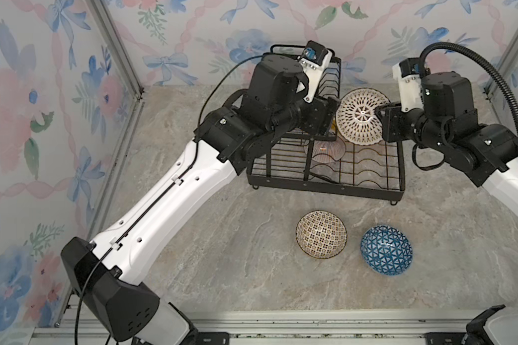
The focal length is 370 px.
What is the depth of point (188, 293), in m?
0.828
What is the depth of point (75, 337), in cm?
39.2
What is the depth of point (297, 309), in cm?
80.9
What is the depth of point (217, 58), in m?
1.172
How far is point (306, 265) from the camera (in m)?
0.869
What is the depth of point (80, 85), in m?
0.951
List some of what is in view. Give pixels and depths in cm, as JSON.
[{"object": "blue triangle pattern bowl", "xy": [386, 248], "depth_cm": 88.3}]
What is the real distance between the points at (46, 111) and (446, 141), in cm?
81.4
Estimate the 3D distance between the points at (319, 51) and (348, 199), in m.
0.514
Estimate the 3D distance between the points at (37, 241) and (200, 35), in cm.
66.3
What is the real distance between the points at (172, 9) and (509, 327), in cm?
104.6
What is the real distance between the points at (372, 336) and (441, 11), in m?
0.854
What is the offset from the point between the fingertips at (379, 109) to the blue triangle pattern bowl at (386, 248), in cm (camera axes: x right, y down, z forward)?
4.6, 32.5, 12.6
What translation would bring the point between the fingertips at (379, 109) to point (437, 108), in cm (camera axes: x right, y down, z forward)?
4.2, 0.8, -19.9
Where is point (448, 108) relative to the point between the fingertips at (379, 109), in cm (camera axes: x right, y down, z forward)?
5.2, 0.9, -21.4
